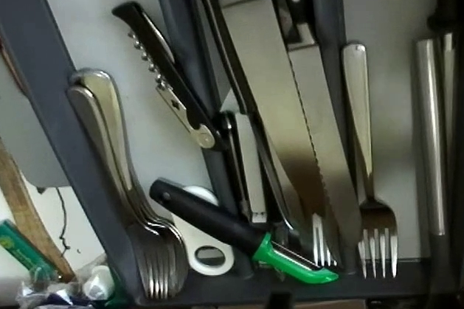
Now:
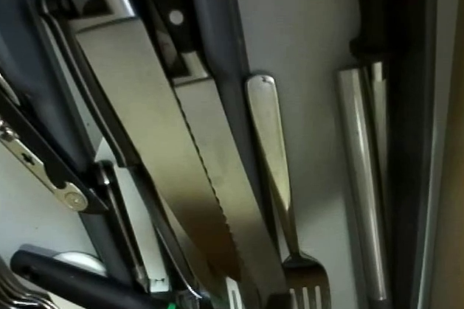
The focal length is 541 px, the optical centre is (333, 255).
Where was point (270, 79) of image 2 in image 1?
[361, 47]
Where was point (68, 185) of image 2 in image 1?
[201, 127]
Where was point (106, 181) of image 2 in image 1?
[229, 126]
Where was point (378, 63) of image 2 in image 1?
[448, 34]
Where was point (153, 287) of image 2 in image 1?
[254, 218]
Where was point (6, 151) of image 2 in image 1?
[160, 98]
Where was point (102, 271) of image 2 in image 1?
[216, 202]
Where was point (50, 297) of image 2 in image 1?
[174, 222]
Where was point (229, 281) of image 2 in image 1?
[315, 217]
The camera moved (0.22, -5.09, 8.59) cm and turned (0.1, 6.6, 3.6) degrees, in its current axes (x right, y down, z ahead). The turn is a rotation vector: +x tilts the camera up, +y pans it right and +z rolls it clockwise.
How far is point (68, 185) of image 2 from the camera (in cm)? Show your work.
Same point in image 1: (201, 127)
Lens distortion: small
With the camera's turn undone = (201, 127) rotated by (-0.1, -6.6, -3.6) degrees = (125, 134)
Shift in x = 125 - 68 = 57 px
Pixels from centre = 125 - 333 = -208 px
Depth = (focal length * move right - pixels from centre * move ahead) / shift = (541 * 0.22 - (-208) * 8.59) / 57 = (119.02 - (-1786.72)) / 57 = 1905.74 / 57 = 33.4 cm
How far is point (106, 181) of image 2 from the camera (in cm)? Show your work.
Same point in image 1: (229, 126)
Lens distortion: small
With the camera's turn undone = (229, 126) rotated by (-0.1, -6.6, -3.6) degrees = (154, 132)
Shift in y = 132 - 181 = -49 px
Pixels from centre = 132 - 255 = -123 px
Depth = (focal length * move down - pixels from centre * move ahead) / shift = (541 * (-5.09) - (-123) * 8.59) / (-49) = (-2753.69 - (-1056.57)) / (-49) = -1697.12 / (-49) = 34.6 cm
